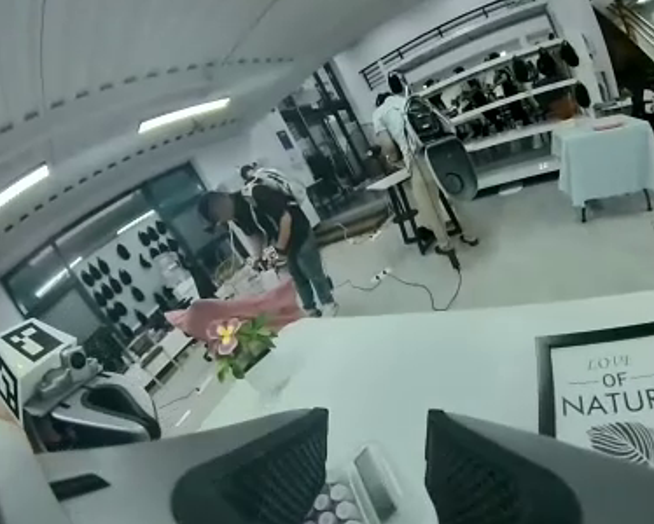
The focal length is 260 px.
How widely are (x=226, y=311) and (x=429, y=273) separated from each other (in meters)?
1.563

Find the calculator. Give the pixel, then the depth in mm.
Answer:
(336, 505), 206 mm

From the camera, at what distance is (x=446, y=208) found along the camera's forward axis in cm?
232.8

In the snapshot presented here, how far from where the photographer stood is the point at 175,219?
438.5 cm

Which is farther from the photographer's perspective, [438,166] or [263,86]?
[263,86]

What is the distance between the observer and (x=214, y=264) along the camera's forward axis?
184.70 inches

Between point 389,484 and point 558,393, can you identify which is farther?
point 389,484

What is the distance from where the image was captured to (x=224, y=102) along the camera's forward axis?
3140 mm

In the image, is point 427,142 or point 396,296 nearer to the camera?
point 427,142

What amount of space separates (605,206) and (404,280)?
1846 mm

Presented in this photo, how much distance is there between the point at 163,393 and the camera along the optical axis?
3.066 m

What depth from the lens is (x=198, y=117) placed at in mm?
3865

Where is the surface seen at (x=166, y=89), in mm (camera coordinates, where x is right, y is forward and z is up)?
(-1865, 2593, 1918)

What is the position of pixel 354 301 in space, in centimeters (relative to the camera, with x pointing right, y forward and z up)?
(24.5, 241.9, -36.4)

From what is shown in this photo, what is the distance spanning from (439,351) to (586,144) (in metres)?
1.949

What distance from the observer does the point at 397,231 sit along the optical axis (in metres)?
3.389

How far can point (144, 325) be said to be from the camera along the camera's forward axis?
371.4cm

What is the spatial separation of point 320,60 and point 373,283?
3482mm
